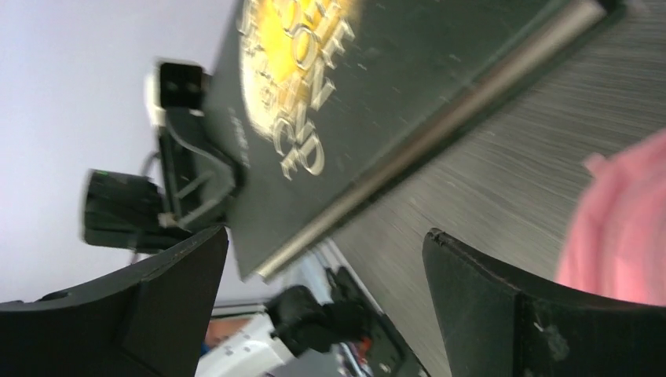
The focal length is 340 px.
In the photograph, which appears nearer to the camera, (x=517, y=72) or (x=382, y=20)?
(x=517, y=72)

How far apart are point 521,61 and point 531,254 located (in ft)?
0.919

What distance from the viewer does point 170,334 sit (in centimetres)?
9.8

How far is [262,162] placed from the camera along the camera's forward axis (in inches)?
7.22

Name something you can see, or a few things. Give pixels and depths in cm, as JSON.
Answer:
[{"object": "book", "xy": [377, 86], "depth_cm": 11.2}]

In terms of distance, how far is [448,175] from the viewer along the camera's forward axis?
1.330 feet

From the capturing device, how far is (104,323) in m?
0.069

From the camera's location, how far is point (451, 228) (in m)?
0.397

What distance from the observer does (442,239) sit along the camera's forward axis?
4.96 inches

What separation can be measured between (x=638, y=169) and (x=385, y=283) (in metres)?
0.351

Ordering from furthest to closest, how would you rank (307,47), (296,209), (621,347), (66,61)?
1. (66,61)
2. (296,209)
3. (307,47)
4. (621,347)

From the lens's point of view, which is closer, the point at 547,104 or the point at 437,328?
the point at 547,104

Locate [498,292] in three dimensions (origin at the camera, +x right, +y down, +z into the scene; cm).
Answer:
(4.2, 2.5, 8.4)

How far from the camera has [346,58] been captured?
0.399 ft

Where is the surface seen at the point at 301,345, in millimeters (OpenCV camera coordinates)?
(-37, 205, 452)

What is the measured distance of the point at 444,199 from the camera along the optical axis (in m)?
0.408

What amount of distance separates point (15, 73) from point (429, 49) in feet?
2.014

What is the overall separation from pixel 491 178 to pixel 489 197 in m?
0.020
